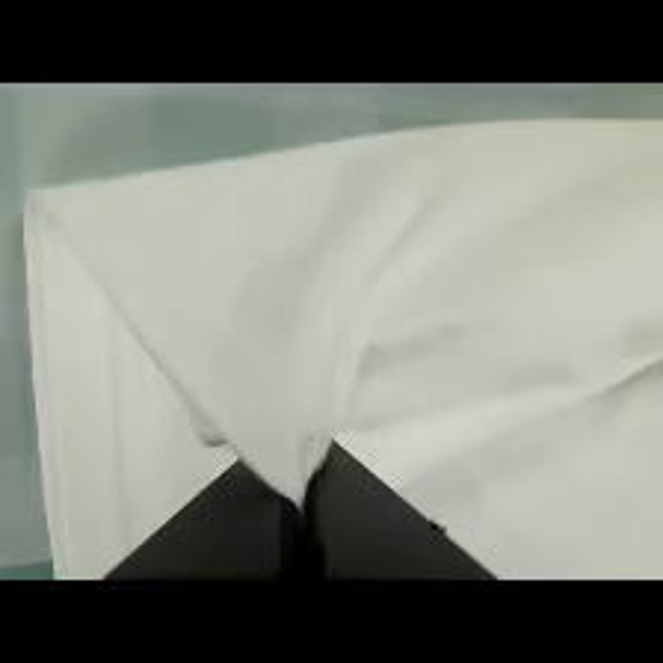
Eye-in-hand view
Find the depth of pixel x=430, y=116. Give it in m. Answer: approx. 0.260 meters
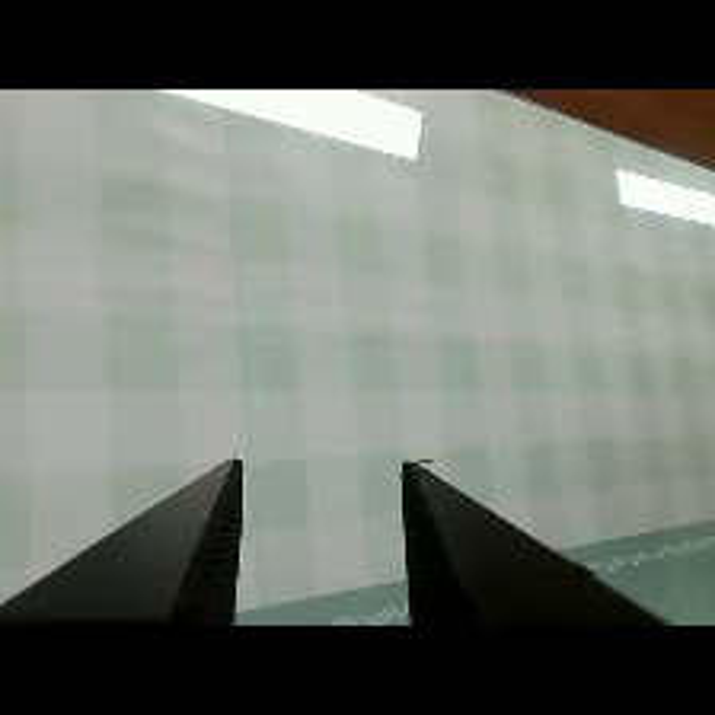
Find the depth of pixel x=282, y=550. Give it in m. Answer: approx. 0.423 meters
